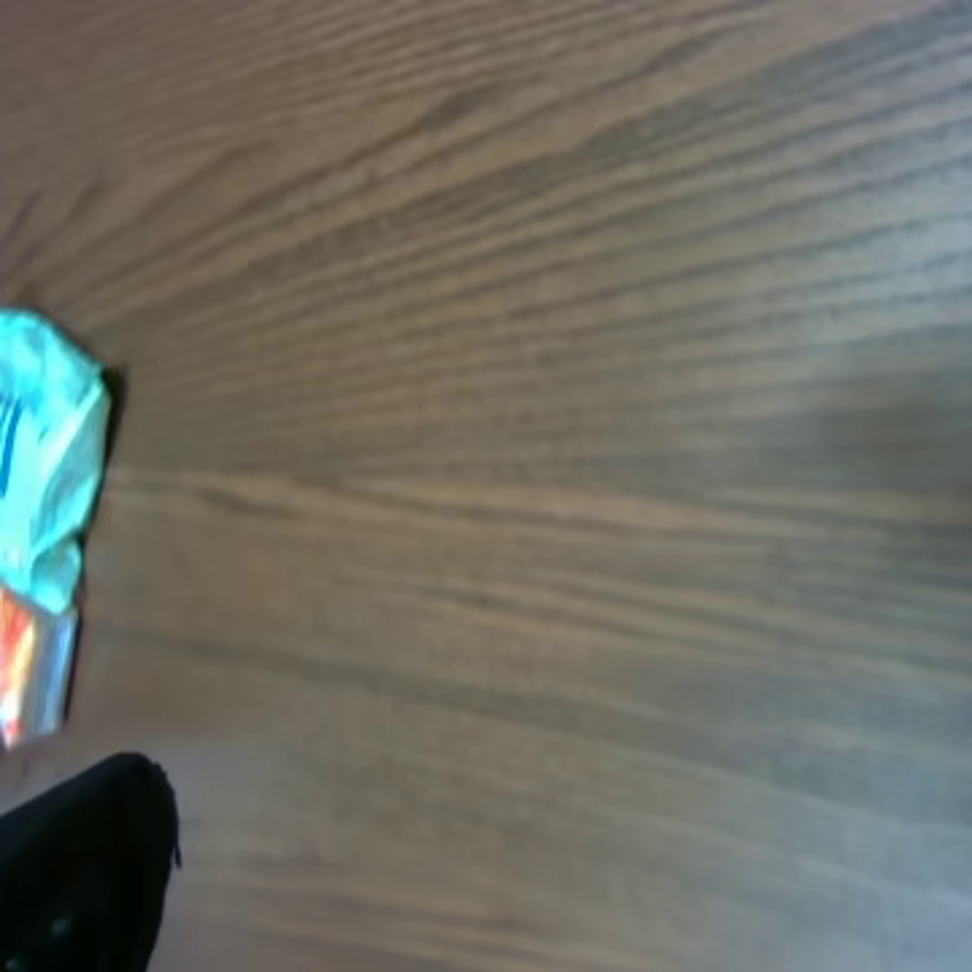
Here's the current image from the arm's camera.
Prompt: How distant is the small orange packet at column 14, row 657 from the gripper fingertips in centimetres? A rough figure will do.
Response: 41 cm.

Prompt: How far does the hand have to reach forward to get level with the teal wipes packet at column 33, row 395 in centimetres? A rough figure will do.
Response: 26 cm.

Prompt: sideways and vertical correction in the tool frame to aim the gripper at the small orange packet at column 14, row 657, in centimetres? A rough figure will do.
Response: Left: 27 cm / down: 17 cm.

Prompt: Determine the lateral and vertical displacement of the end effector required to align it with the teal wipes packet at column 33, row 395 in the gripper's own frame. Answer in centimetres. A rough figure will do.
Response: Left: 23 cm / down: 4 cm.

